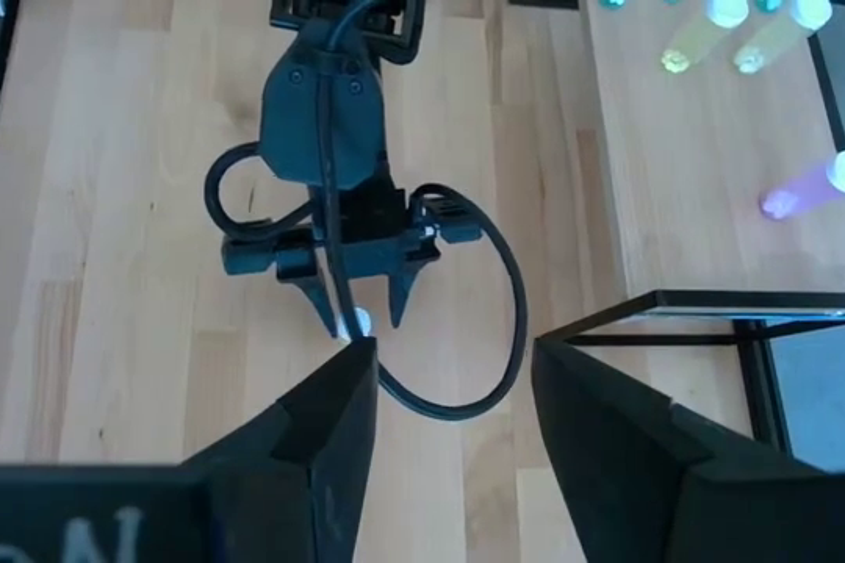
[request] lateral offset of the pink bottle at (841, 179) from the gripper fingers?
A) 27.3 cm to the right
B) 27.3 cm to the left
[reply] A
[request] What's the left-right separation from the fingertips to the yellow bottle at (711, 22)?
A) 20.6 cm to the left
B) 20.6 cm to the right
[reply] B
[request] What's the depth to the yellow bottle at (711, 22)?
A) 34.5 cm
B) 48.8 cm
[reply] A
[request] up or down in the cam view to aim at the yellow bottle at (711, 22)
A) up
B) down
[reply] A
[request] i need the depth for the pink bottle at (841, 179)
A) 15.8 cm
B) 31.8 cm
[reply] B
